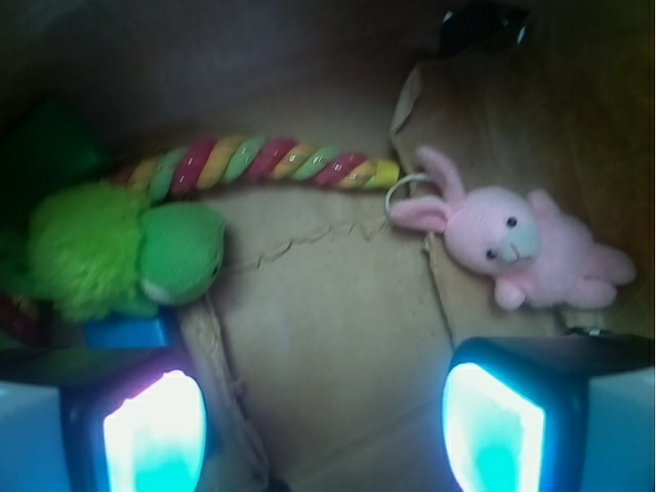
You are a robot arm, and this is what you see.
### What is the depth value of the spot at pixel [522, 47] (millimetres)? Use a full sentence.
From where the picture was taken, the spot at pixel [522, 47] is about 147 mm away.

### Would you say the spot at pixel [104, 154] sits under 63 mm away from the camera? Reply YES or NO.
NO

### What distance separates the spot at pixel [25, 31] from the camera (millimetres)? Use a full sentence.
The spot at pixel [25, 31] appears at a camera distance of 92 mm.

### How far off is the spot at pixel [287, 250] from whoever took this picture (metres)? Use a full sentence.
The distance from the camera to the spot at pixel [287, 250] is 0.159 m.

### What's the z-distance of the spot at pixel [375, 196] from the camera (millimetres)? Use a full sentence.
The spot at pixel [375, 196] appears at a camera distance of 167 mm.

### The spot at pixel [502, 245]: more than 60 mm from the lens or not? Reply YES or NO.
YES

